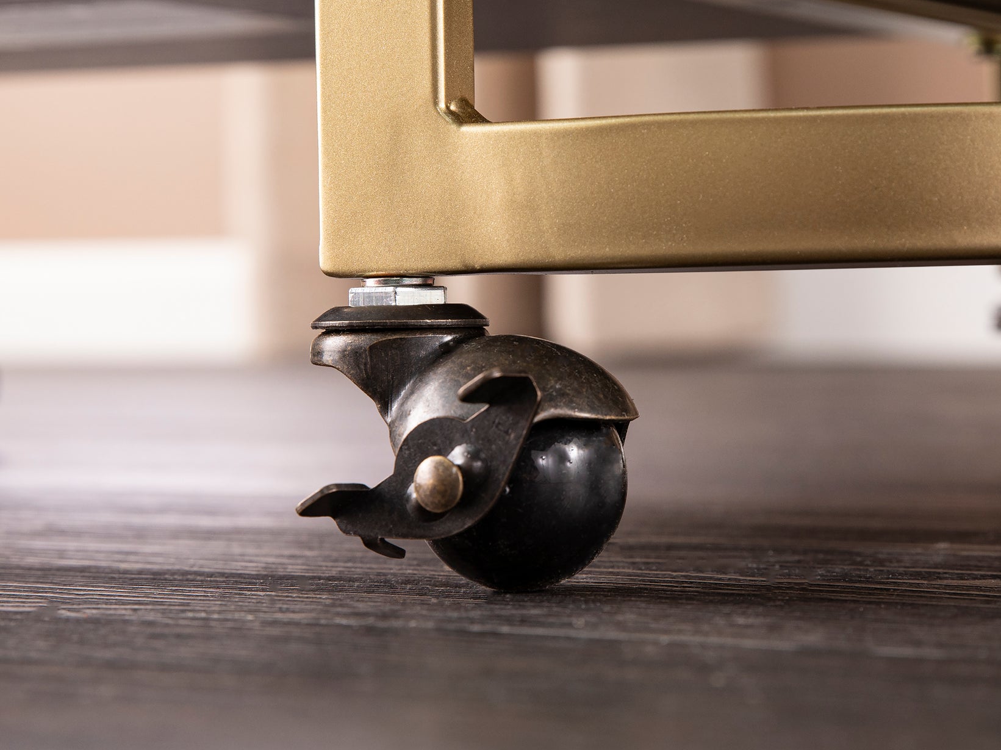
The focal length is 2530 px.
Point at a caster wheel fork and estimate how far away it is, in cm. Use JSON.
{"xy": [480, 442], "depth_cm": 42.0}
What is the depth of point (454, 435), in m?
0.42
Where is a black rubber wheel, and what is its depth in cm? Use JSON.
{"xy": [548, 510], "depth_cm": 42.2}
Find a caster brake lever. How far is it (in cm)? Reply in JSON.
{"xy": [439, 470], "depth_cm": 41.7}
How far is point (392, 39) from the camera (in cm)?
44.2
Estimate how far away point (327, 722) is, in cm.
36.1
